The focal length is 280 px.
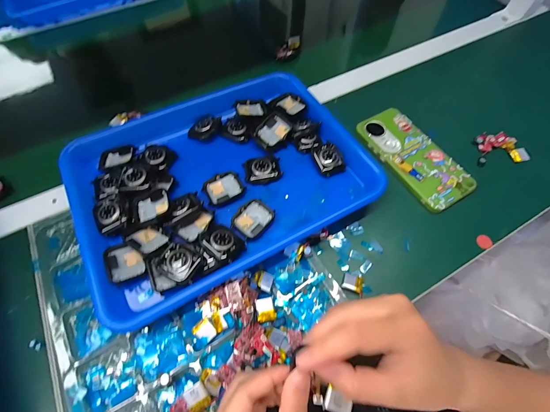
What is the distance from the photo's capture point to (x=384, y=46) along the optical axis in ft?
3.450

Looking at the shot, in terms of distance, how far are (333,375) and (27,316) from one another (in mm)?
344

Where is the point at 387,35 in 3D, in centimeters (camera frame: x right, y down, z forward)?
(42.5, -64.5, 105.1)

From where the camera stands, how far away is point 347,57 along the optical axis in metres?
0.931

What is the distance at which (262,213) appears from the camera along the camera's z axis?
31.6 centimetres

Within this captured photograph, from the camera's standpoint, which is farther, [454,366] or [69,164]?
[69,164]

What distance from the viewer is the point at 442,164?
363 mm

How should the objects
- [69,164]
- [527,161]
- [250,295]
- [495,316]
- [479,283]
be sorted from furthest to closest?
[479,283]
[495,316]
[527,161]
[69,164]
[250,295]

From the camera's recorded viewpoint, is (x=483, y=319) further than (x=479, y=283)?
No

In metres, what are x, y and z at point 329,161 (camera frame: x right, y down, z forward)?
(0.067, -0.055, 0.343)

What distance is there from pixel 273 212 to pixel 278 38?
1.846 m

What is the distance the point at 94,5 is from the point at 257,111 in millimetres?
475

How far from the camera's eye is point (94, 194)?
0.323 m

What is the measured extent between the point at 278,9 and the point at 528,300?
5.858ft

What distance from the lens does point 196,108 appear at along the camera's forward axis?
1.445ft

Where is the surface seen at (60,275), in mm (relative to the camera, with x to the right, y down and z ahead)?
(-232, 75, 302)

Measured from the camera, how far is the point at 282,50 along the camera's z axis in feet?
1.578

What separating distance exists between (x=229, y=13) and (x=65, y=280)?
2.628 m

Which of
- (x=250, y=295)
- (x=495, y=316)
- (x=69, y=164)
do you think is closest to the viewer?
(x=250, y=295)

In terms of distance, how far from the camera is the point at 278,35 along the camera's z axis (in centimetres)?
179.4

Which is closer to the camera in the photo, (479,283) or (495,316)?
(495,316)

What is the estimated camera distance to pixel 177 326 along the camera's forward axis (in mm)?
279

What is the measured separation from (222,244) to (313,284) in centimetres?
10.5
